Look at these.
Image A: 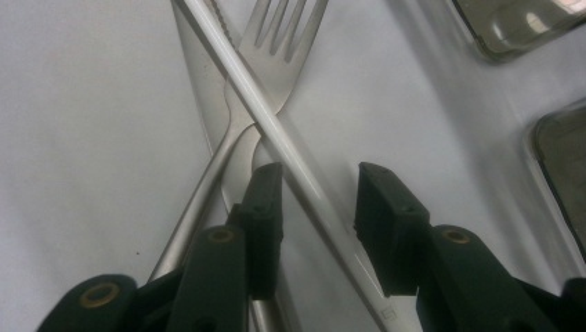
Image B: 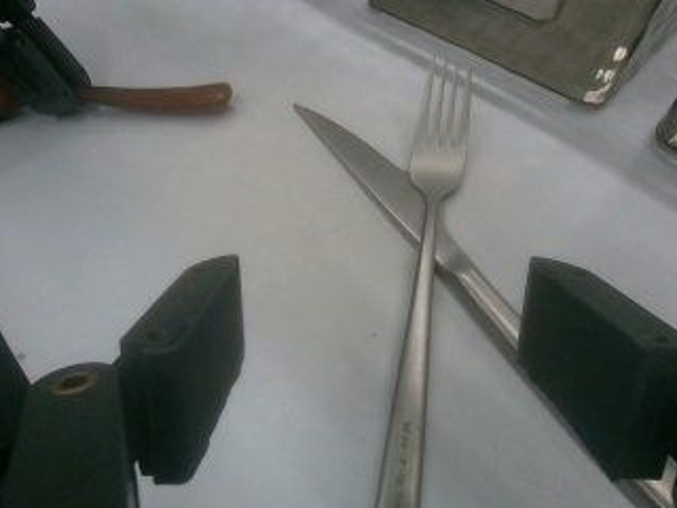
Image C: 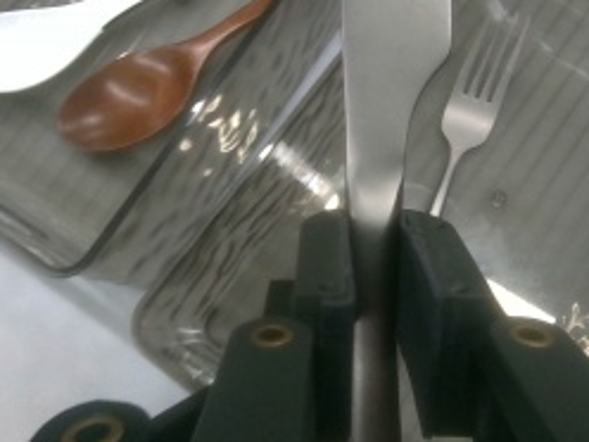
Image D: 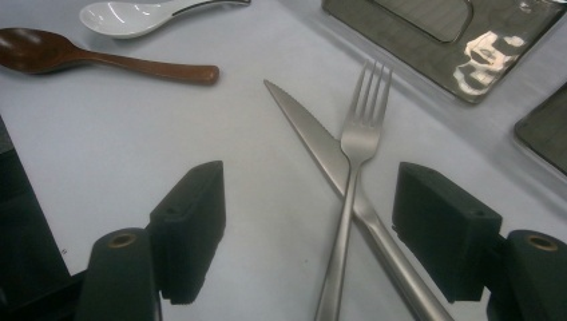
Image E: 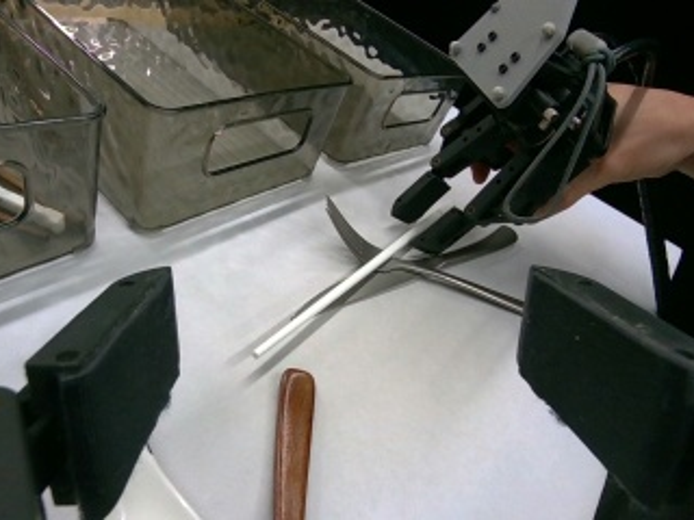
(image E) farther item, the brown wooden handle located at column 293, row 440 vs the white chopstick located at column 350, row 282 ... The white chopstick
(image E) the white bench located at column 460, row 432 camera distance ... 24 cm
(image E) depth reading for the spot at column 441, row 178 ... 33 cm
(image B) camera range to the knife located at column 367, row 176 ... 21 cm
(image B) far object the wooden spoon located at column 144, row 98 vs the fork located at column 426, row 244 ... The wooden spoon
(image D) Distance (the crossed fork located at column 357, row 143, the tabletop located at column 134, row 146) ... 15 cm
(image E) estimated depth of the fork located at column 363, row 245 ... 30 cm
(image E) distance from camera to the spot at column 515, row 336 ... 31 cm
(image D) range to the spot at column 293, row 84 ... 21 cm
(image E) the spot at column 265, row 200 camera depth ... 31 cm
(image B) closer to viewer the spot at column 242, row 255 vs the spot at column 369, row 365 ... The spot at column 369, row 365
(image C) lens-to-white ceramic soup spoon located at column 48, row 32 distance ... 25 cm
